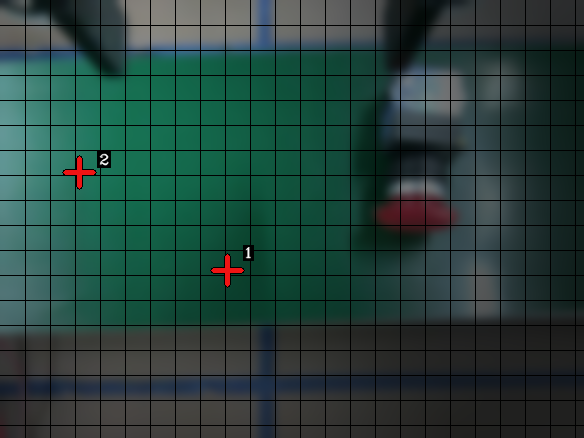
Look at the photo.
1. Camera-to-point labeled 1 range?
Approx. 0.222 m
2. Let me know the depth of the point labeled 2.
Approx. 0.231 m
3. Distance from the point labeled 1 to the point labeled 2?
Approx. 0.098 m
